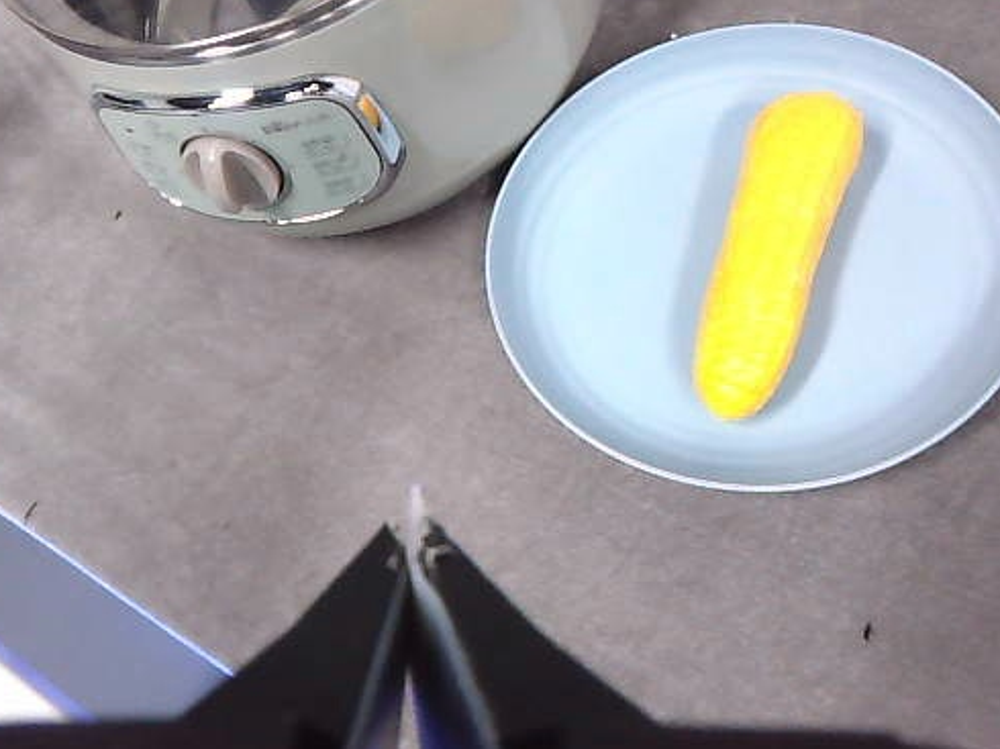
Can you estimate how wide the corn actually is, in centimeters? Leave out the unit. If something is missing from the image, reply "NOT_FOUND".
3.4
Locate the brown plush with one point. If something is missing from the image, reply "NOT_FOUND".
NOT_FOUND
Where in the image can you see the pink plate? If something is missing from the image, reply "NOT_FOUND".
NOT_FOUND
